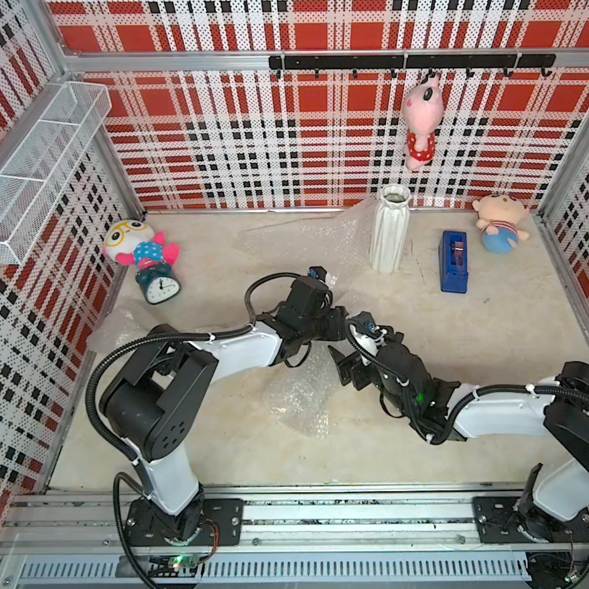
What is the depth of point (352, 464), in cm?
81.6
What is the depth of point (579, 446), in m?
0.45
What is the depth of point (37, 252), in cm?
85.3
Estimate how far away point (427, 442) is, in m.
0.64
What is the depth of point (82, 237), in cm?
101.1
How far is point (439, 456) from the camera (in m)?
0.83
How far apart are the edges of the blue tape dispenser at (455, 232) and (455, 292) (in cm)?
15.2
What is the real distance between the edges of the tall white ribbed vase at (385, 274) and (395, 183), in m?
0.24
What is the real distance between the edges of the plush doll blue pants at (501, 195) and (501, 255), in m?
0.16
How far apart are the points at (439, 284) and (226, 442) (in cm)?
60.7
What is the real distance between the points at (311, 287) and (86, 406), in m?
0.37
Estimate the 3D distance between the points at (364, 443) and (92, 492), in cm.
51.6
